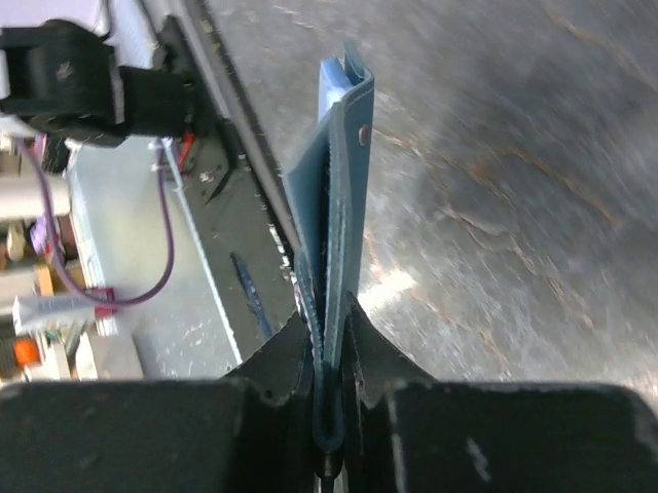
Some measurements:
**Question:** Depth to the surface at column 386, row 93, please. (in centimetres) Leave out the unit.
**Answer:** 26.4

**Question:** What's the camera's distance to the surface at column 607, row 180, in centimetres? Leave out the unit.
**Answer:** 18.2

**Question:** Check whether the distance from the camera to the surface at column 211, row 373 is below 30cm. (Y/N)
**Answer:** N

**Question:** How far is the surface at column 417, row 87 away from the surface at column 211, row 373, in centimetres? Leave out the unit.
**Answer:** 36.0

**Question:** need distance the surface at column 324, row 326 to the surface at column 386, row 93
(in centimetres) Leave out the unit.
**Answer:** 19.8

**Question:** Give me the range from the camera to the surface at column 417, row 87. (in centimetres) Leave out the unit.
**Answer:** 24.7

